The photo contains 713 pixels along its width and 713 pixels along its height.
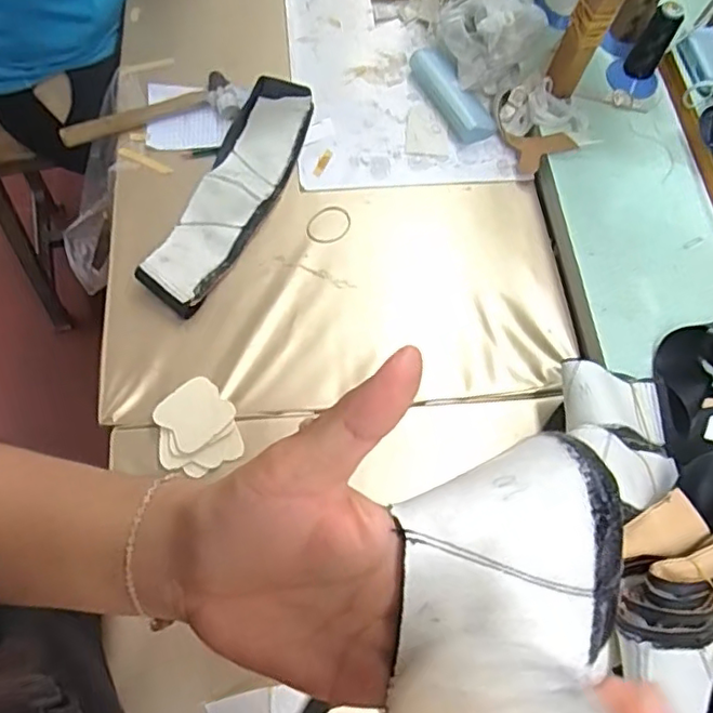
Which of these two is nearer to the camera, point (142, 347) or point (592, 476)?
point (592, 476)

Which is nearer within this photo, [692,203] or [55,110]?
[692,203]

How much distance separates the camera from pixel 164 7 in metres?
0.885

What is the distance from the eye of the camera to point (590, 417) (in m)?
0.602

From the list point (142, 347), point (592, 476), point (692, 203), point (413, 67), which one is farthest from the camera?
point (413, 67)

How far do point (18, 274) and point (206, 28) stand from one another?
0.846 meters

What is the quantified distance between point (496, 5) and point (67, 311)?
1.112m

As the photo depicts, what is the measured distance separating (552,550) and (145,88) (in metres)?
0.849

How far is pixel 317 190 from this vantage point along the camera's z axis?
30.91 inches

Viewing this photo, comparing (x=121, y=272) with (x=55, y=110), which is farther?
(x=55, y=110)

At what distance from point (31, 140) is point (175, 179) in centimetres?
37.9

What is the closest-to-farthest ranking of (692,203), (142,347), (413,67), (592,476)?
(592,476) < (142,347) < (692,203) < (413,67)

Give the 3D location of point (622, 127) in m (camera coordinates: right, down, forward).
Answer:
(0.348, -0.300, 0.820)

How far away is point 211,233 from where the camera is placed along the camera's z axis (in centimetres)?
74.4

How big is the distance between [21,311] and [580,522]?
4.990ft

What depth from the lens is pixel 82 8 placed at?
85.4cm

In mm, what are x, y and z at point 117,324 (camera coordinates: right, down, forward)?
(-267, -36, 714)

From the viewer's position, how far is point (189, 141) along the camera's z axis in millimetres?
805

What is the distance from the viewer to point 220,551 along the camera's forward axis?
0.703ft

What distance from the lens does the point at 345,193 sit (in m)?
0.789

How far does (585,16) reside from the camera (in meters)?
0.710

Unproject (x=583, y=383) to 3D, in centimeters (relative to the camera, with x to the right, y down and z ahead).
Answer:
(22.1, 2.6, 61.4)

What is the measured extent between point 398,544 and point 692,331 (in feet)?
2.005
